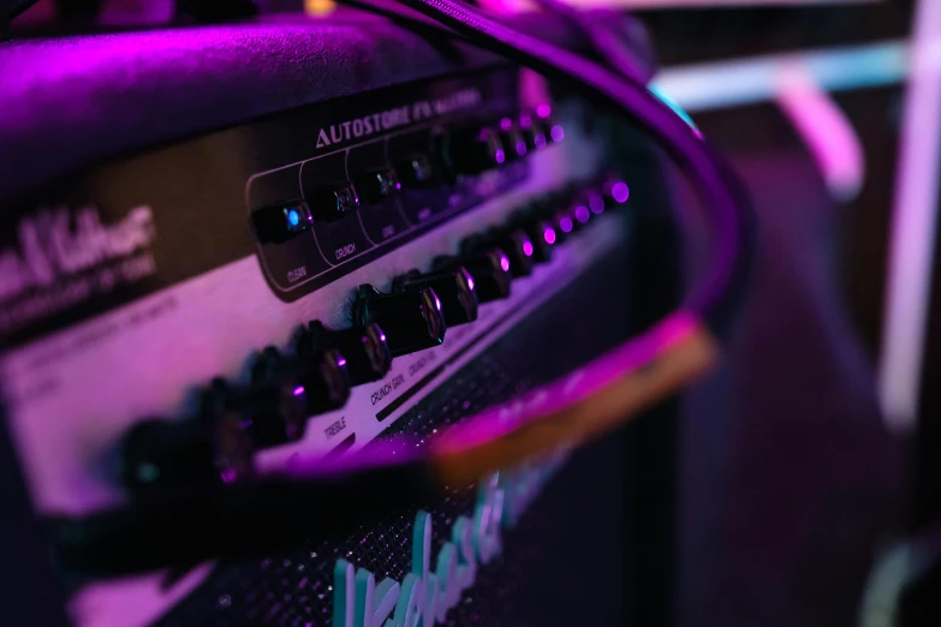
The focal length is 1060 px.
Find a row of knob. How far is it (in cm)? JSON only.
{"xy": [352, 350], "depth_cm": 29.6}
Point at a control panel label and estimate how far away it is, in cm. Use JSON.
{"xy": [398, 117], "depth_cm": 35.9}
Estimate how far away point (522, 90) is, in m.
0.463
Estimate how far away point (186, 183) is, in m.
0.267
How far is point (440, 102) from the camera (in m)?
0.388
